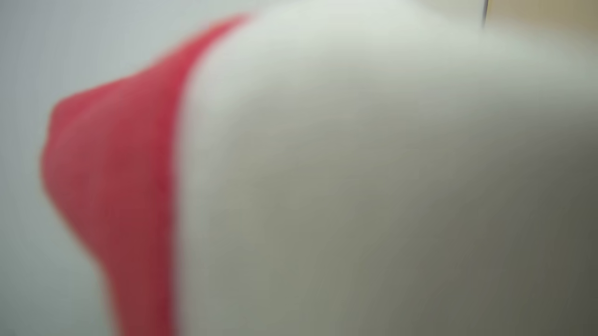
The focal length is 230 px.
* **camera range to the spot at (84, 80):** 36.6 centimetres
